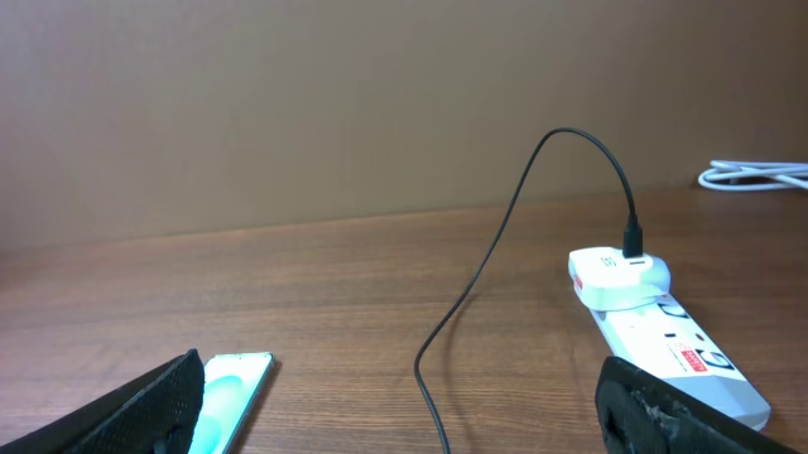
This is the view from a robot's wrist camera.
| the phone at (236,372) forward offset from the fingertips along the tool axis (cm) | 20.5 |
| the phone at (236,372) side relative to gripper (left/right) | left |
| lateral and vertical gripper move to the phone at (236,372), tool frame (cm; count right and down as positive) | -14.8, 20.0 |
